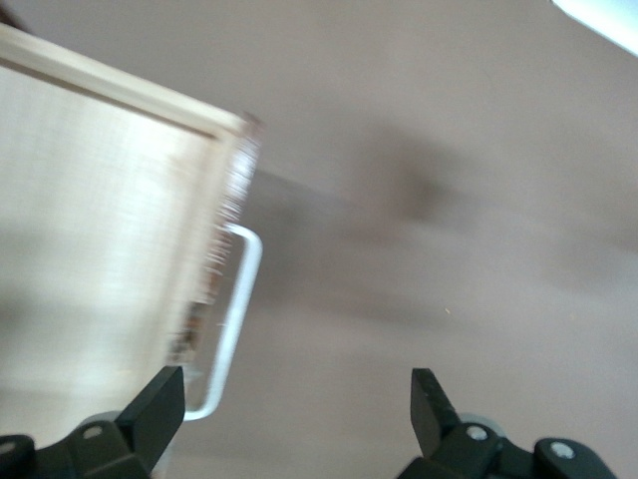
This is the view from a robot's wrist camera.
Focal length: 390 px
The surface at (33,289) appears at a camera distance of 28.4 centimetres.
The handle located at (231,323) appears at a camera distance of 46.1 centimetres.
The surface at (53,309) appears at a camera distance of 29.0 centimetres.
